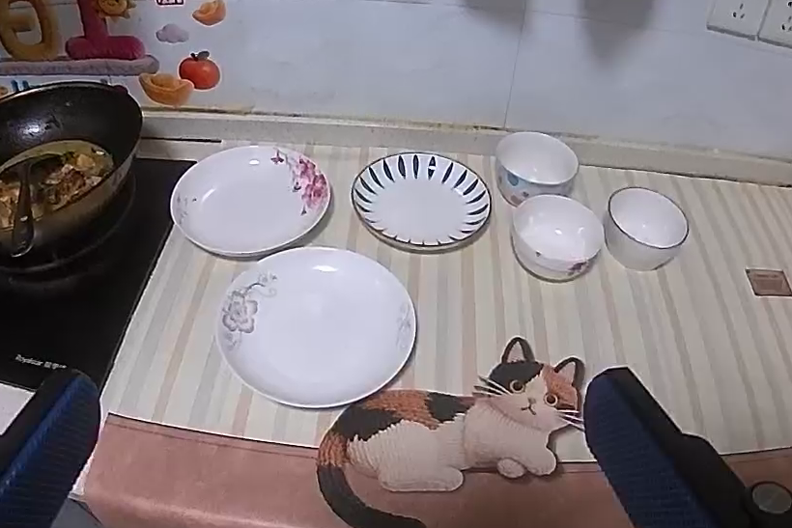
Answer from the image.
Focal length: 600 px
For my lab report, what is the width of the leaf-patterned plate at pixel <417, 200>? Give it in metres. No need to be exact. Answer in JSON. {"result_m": 0.19}
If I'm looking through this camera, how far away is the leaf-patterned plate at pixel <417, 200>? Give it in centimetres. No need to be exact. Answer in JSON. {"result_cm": 85}
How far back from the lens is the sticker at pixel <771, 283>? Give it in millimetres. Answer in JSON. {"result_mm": 723}
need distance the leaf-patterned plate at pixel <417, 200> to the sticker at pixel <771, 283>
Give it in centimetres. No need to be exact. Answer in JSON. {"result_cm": 56}
